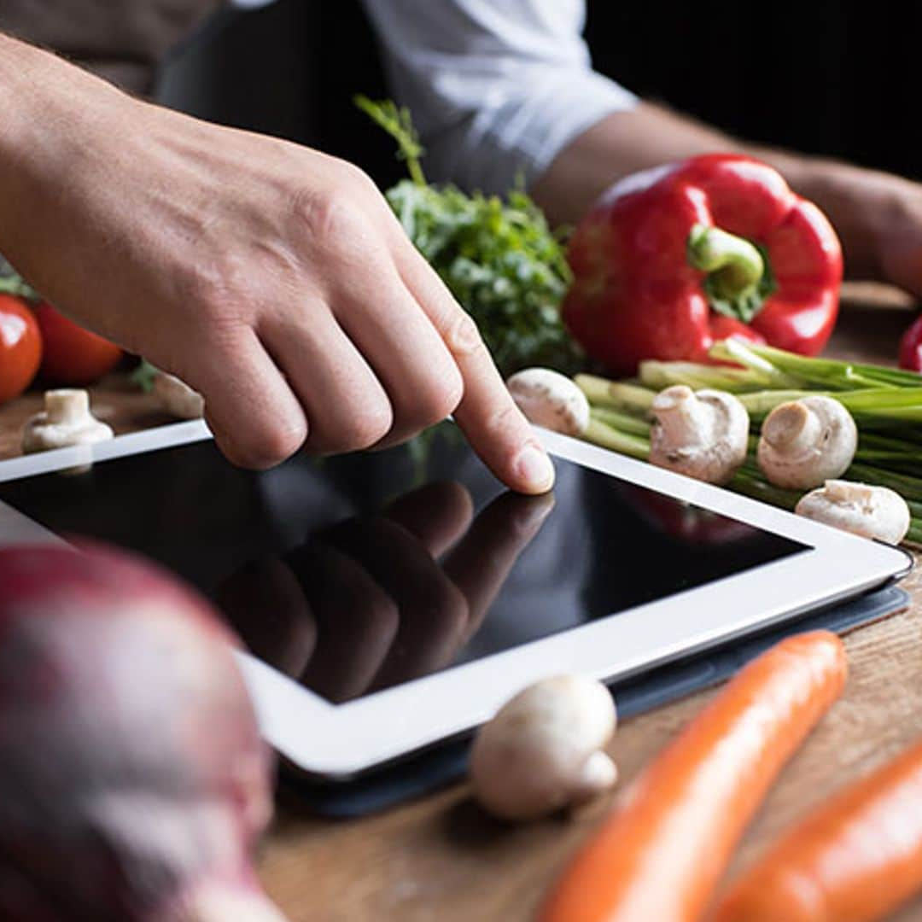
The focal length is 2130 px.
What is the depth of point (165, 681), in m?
0.377
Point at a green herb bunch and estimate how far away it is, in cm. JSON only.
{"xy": [487, 254], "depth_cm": 87.0}
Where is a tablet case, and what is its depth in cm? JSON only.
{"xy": [628, 704], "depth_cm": 49.9}
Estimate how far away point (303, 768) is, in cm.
45.5
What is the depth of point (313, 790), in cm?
46.3
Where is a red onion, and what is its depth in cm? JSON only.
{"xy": [18, 750], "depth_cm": 36.8}
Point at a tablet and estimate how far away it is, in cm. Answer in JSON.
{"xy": [422, 568], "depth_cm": 55.8}
